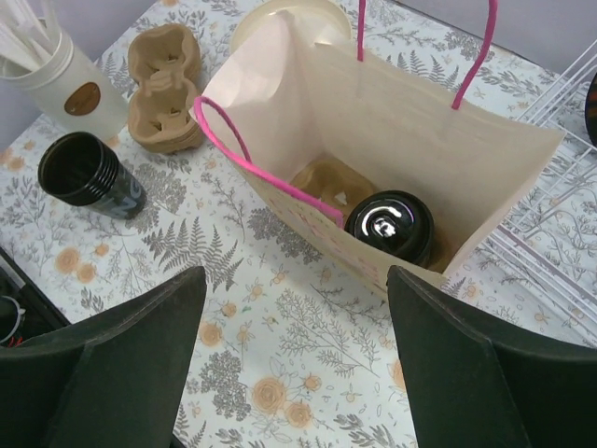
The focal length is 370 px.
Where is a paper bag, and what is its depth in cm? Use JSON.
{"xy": [295, 100], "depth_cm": 33.8}
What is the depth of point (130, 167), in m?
0.578
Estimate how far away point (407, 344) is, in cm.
12.3
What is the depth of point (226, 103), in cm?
28.3
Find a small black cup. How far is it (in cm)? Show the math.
Location: (81, 172)
Edge pixels: (81, 206), (109, 148)
Size in the image = √((109 - 81)² + (206 - 148)²) = 64 px
True size ≈ 7.9 cm
Distance = focal length × true size / size in the image = 370 × 7.9 / 64 = 45.7 cm
